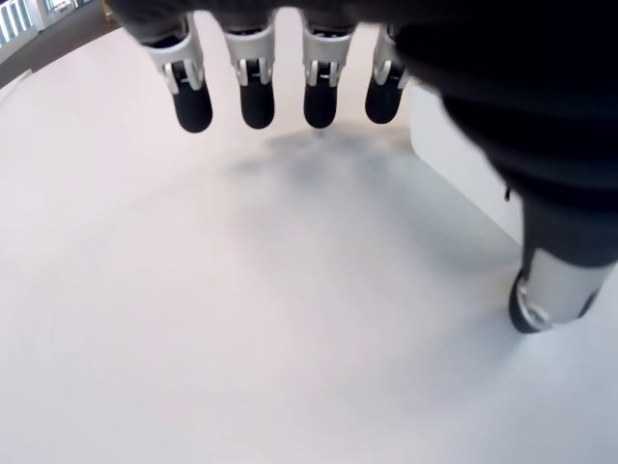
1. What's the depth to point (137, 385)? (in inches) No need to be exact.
4 inches
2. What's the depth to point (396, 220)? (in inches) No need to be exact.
5 inches
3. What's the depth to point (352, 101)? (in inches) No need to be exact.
7 inches
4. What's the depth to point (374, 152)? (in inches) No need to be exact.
6 inches
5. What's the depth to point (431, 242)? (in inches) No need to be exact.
4 inches
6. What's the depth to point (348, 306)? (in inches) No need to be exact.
4 inches
